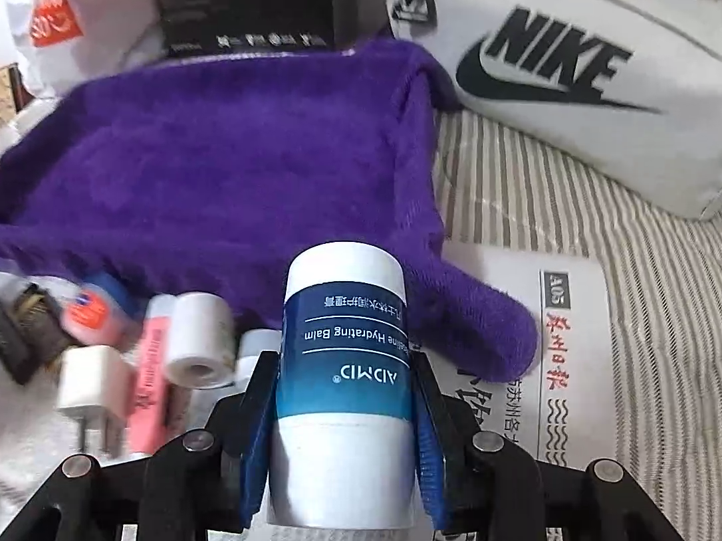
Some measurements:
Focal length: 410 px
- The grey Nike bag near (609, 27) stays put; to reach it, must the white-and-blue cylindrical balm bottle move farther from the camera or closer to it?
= farther
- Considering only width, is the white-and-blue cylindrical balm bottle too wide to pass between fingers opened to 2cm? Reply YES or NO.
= YES
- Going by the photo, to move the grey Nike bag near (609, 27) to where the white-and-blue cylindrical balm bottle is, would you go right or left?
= left
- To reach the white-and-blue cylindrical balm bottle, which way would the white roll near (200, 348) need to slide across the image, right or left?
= right
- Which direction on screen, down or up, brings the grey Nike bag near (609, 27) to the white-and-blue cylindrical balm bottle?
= down
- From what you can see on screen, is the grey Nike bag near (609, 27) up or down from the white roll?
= up
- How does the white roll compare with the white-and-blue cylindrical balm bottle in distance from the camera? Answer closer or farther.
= farther
